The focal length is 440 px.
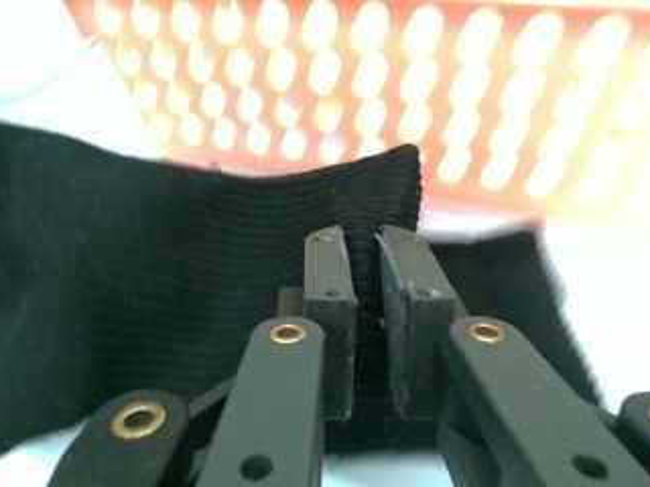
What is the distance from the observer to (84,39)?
0.16 meters

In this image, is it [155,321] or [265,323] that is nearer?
[265,323]

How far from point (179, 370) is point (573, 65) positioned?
0.427 feet

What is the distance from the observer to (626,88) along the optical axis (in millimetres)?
116

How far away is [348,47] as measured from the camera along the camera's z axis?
0.430 ft

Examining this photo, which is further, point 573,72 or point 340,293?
point 573,72

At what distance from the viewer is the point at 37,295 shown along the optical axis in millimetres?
110

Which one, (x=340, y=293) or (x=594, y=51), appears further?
(x=594, y=51)

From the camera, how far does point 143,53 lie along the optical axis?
0.510ft

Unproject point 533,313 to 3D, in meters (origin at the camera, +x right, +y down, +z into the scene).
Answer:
(0.055, 0.018, 0.116)

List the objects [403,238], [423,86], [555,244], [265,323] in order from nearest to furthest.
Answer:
[265,323] → [403,238] → [423,86] → [555,244]

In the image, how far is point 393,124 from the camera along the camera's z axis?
148mm

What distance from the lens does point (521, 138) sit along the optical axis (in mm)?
137

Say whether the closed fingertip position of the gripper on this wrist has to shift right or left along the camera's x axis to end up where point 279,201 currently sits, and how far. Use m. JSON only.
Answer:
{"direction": "left", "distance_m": 0.022}

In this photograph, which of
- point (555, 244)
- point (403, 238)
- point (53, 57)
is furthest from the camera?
point (53, 57)

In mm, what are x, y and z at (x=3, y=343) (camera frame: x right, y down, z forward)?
(-80, 25, 108)

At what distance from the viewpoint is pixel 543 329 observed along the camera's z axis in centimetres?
11.0

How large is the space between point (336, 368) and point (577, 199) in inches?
4.57

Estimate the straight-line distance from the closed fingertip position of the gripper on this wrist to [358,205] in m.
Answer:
0.02

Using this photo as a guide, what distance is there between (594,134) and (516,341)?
0.303ft

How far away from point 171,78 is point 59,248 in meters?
0.08

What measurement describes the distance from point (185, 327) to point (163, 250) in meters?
0.02

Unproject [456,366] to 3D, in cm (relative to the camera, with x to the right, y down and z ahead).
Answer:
(2.0, 1.9, 6.7)

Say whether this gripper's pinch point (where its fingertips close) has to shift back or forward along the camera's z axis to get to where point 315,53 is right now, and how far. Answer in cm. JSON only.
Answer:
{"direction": "forward", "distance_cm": 2.3}

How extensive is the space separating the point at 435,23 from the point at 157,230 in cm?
9.4

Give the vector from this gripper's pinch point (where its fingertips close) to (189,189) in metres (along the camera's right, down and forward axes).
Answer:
(-0.048, -0.022, 0.015)

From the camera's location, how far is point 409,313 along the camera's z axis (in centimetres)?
7.5
